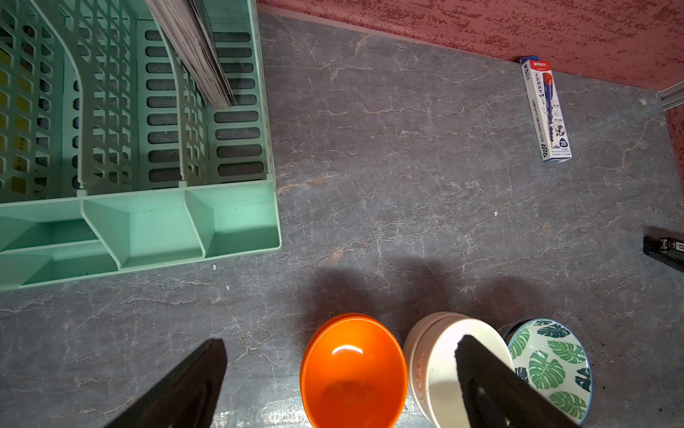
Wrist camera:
> Tell me whether the hand should shift up or down, as the wrist camera sees it, to point at the orange bowl at x=352, y=372. Format: JSON
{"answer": "down"}
> The green organizer at x=139, y=177 left of the gripper? Format: JSON
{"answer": true}
> Do I correct left or right to get aligned with the orange bowl at x=352, y=372? Format: JSON
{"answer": "right"}
> how far do I still have to push forward to be even with the orange bowl at x=352, y=372
I need it in cm. Format: JSON
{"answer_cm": 11.3}
